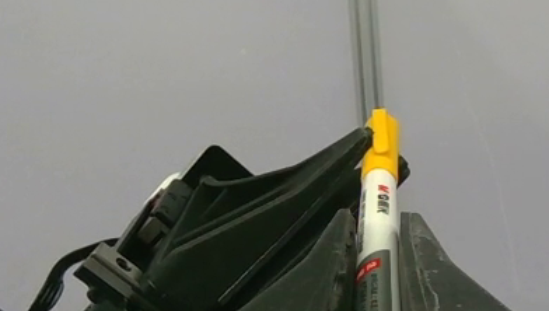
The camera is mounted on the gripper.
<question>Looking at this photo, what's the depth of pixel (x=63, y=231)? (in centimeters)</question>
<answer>67.3</answer>
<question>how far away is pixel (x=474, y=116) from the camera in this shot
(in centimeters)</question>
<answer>79.1</answer>
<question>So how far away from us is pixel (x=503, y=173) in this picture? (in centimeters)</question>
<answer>76.5</answer>
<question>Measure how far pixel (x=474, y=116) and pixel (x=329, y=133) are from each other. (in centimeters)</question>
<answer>20.9</answer>
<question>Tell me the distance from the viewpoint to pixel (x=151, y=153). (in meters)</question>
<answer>0.729</answer>
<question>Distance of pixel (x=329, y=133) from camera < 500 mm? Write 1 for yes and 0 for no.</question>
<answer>0</answer>
